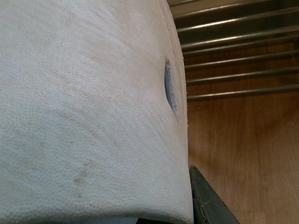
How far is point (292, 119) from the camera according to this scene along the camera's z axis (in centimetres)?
56.4

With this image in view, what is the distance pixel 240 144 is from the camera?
57.1 centimetres

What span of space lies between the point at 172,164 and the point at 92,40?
0.038 metres

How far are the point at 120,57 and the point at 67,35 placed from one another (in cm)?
1.4

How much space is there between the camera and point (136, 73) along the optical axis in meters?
0.074

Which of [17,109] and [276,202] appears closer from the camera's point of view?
[17,109]

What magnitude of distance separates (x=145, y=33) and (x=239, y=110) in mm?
569

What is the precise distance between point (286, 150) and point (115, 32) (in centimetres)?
54.3

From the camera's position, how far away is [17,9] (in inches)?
2.74

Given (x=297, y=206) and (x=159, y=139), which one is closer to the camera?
(x=159, y=139)

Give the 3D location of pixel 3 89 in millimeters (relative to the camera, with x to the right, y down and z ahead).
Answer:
(-31, -5, 60)

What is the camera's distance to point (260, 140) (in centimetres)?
56.2

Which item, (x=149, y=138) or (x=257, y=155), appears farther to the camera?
(x=257, y=155)

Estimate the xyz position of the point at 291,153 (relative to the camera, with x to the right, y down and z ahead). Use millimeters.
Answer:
(276, 80, 525)

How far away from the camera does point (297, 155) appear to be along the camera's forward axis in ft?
1.702

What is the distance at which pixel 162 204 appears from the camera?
0.066 metres

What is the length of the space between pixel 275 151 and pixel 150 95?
534 millimetres

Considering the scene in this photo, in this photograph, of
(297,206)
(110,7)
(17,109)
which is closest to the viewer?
(17,109)

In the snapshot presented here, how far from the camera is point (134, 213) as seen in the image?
61 millimetres

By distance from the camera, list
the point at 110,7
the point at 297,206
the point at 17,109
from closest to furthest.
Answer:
the point at 17,109 < the point at 110,7 < the point at 297,206

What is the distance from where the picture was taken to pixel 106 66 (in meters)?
0.069

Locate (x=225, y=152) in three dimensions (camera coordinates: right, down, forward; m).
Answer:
(0.159, 0.085, 0.571)
